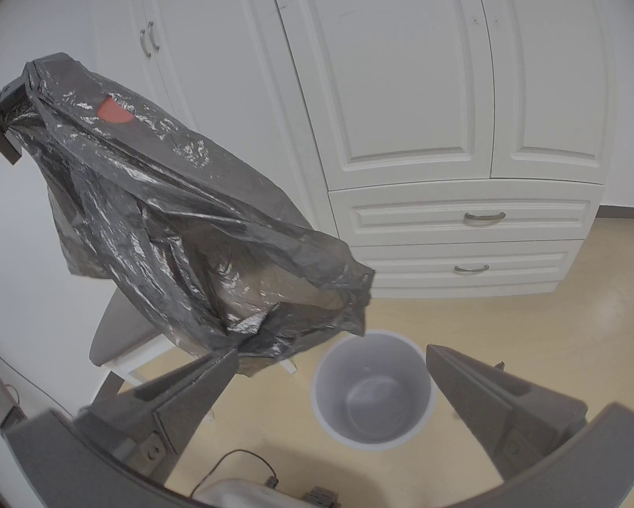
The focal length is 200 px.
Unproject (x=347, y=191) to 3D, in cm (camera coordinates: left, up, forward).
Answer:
(-7.6, 15.6, 49.4)

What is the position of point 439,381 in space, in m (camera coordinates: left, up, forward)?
(-0.056, -0.059, 0.076)

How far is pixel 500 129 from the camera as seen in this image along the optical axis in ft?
0.934

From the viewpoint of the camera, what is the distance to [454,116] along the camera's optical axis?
1.010ft

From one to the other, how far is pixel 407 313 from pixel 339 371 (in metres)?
0.353

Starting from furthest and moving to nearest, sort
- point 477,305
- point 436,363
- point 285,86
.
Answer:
point 477,305, point 285,86, point 436,363

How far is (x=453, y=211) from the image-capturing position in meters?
0.436

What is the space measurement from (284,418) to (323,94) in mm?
828

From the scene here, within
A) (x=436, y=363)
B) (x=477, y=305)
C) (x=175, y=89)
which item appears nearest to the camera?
(x=436, y=363)

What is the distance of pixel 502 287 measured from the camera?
0.535 m

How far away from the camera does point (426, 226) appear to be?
48.9cm

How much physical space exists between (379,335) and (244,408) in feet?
1.653

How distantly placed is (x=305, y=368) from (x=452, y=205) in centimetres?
63.5

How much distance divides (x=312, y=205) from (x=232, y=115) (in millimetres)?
319

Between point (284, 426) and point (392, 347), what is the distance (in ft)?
1.299

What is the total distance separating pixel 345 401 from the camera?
481 millimetres

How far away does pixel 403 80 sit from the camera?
0.297m

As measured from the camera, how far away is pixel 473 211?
41.7 centimetres

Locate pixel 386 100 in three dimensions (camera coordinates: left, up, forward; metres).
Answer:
(-0.136, 0.306, 0.334)

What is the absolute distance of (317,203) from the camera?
54.4 centimetres

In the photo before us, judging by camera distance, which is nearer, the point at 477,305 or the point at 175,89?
the point at 175,89

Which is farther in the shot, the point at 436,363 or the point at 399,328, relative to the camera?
the point at 399,328

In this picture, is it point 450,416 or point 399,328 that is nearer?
point 450,416
